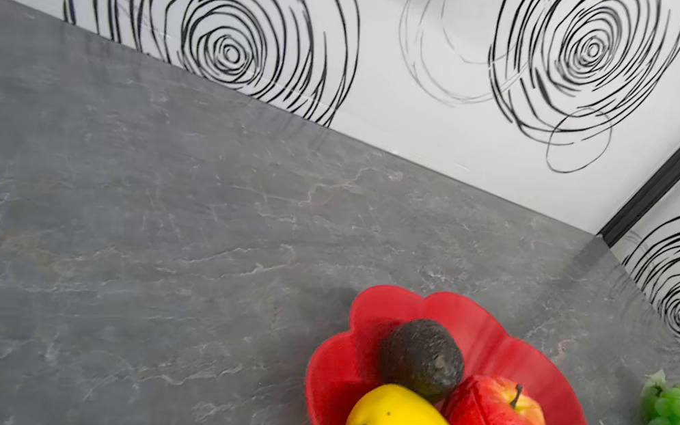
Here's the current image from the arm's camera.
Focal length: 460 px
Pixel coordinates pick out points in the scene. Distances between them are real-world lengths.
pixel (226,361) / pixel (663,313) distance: 0.805 m.
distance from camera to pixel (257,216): 0.428 m.
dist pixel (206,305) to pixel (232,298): 0.020 m.
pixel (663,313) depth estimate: 0.749 m.
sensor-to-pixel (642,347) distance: 0.585 m.
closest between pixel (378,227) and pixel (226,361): Pixel (226,361).
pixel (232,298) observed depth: 0.346 m.
